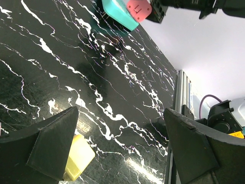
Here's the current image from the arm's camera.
Operator question: is the yellow plug located at (x=78, y=157) to the gripper's left in this view?
yes
If you want to line up with the socket located at (x=117, y=13), is it a left or a right move?
The socket located at (x=117, y=13) lies to the gripper's left.
What's the approach-axis offset to the socket located at (x=117, y=13) from the fingertips?
Along where the gripper points, the separation between its tips and the socket located at (x=117, y=13) is 33.1 cm.
The yellow plug located at (x=78, y=157) is how far from the camera?
The distance between the lens and the yellow plug located at (x=78, y=157) is 19.1 cm.
